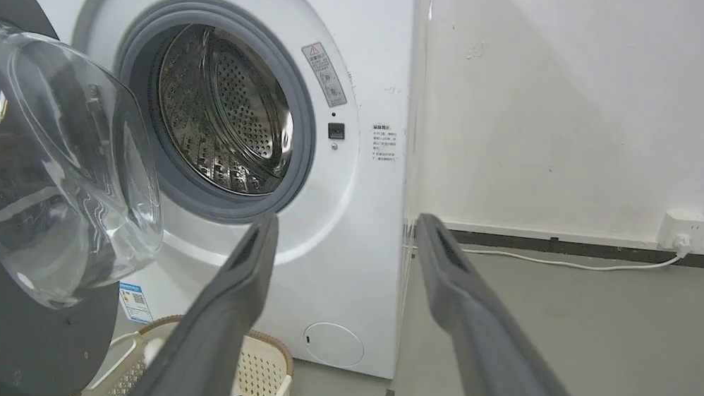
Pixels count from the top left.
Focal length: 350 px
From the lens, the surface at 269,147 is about ninety-two centimetres away.
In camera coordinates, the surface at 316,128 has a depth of forty-eight centimetres.
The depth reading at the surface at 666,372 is sixty-seven centimetres.
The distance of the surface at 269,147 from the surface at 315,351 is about fifty-three centimetres.
